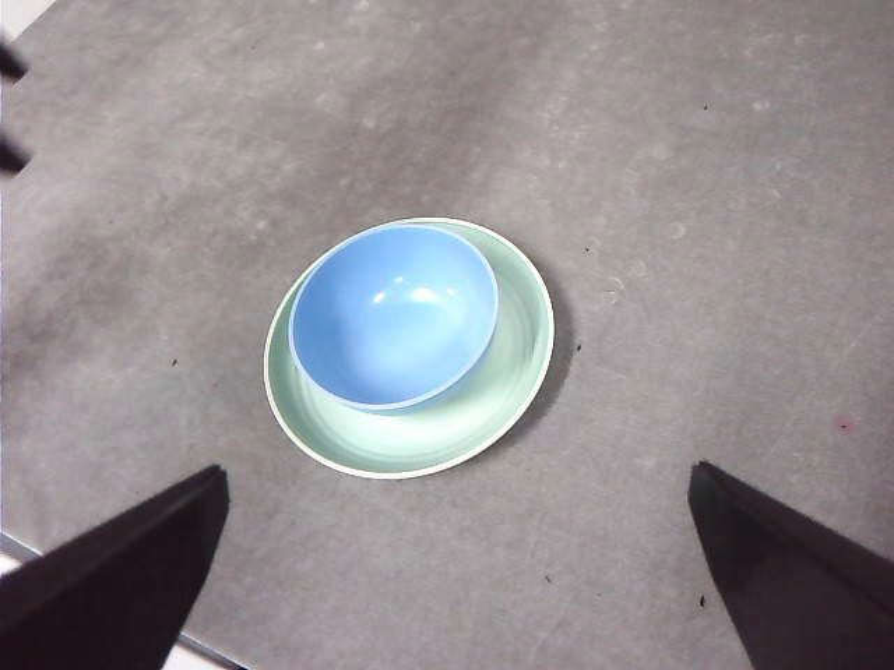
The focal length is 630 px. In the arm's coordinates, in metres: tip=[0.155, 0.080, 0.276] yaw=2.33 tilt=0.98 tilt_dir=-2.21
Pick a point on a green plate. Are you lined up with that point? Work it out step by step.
Green plate: at (439, 433)
Going straight down, the gripper lands at: (570, 655)
Error right in the picture ≈ -0.073 m
Error up in the picture ≈ 0.128 m
Picture right, in the arm's axes = (cos(yaw), sin(yaw)) = (cos(2.33), sin(2.33)) = (-0.688, 0.725)
Picture up, in the arm's axes = (-sin(yaw), cos(yaw)) = (-0.725, -0.688)
Move = error right × picture right + error up × picture up = -0.073 × (-0.688, 0.725) + 0.128 × (-0.725, -0.688) = (-0.043, -0.141) m
New position = tip + move = (0.155, 0.080) + (-0.043, -0.141) = (0.112, -0.061) m
Length of the move = √((-0.043)² + (-0.141)²) = 0.147 m
Lined up (within 0.02 m)? 0.147 ≥ 0.02, so no
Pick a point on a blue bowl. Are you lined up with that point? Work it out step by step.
Blue bowl: at (393, 320)
Going straight down, the gripper lands at: (570, 655)
Error right in the picture ≈ -0.108 m
Error up in the picture ≈ 0.219 m
Picture right, in the arm's axes = (cos(yaw), sin(yaw)) = (cos(2.33), sin(2.33)) = (-0.688, 0.725)
Picture up, in the arm's axes = (-sin(yaw), cos(yaw)) = (-0.725, -0.688)
Move = error right × picture right + error up × picture up = -0.108 × (-0.688, 0.725) + 0.219 × (-0.725, -0.688) = (-0.084, -0.229) m
New position = tip + move = (0.155, 0.080) + (-0.084, -0.229) = (0.071, -0.149) m
Length of the move = √((-0.084)² + (-0.229)²) = 0.244 m
Lined up (within 0.02 m)? 0.244 ≥ 0.02, so no
